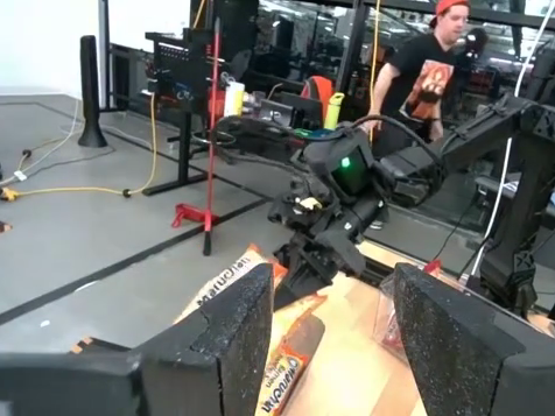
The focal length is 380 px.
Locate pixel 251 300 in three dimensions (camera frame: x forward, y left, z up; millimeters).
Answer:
(80, 5, -19)

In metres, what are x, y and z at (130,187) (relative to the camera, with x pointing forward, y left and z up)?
(2.970, 1.134, 0.162)

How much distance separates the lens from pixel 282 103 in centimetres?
237.4

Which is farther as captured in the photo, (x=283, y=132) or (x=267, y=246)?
(x=267, y=246)

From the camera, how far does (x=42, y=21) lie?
13.141 feet

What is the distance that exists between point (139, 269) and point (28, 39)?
3.37 metres

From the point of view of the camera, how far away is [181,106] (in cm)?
241.5

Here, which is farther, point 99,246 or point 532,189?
point 99,246

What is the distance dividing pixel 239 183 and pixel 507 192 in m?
2.53

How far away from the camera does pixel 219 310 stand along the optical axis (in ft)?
0.25

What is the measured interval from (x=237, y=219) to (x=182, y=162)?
777 mm

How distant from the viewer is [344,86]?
3317 millimetres

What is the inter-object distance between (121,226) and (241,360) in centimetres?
256.9

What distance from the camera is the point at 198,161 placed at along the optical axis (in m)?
3.62

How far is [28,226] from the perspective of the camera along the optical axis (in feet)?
7.47

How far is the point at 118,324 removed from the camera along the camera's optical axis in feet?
5.53

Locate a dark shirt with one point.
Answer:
[423, 78]

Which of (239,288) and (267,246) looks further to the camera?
(267,246)
